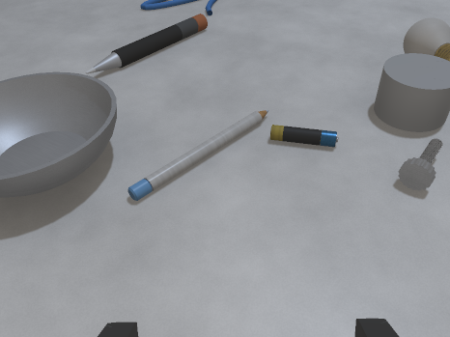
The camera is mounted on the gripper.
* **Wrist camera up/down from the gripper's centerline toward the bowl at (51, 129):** up
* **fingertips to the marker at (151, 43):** left: 9cm, up: 10cm, forward: 29cm
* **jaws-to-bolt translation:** right: 10cm, up: 2cm, forward: 12cm
